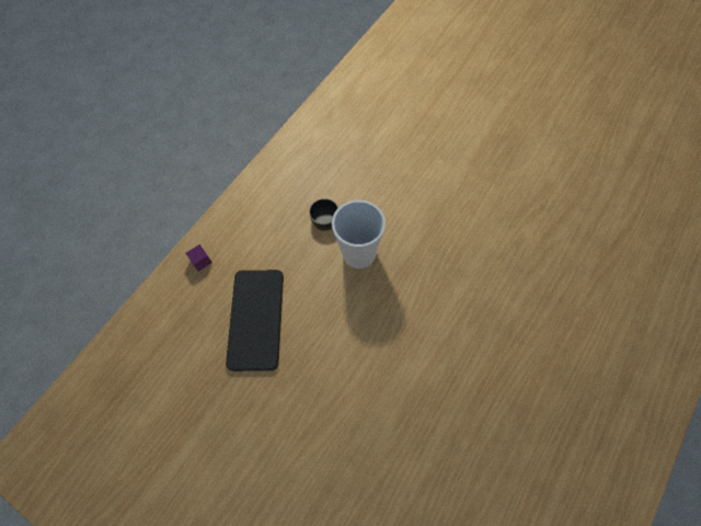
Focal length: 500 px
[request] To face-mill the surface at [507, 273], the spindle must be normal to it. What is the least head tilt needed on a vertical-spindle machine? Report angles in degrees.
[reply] 0°
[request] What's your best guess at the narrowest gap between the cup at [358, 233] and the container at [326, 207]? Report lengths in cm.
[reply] 3.0 centimetres
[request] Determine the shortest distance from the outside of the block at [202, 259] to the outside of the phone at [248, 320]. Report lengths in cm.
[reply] 4.5 centimetres
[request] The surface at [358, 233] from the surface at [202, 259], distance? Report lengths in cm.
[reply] 24.0 centimetres
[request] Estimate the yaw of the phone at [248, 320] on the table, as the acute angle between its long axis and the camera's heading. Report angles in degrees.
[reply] 2°
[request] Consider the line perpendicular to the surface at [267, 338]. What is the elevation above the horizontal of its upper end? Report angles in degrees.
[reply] 90°
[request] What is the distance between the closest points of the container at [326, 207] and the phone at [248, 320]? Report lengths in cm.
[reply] 9.1 centimetres
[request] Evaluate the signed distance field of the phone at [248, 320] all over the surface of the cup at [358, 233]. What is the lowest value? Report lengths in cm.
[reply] 9.4 centimetres
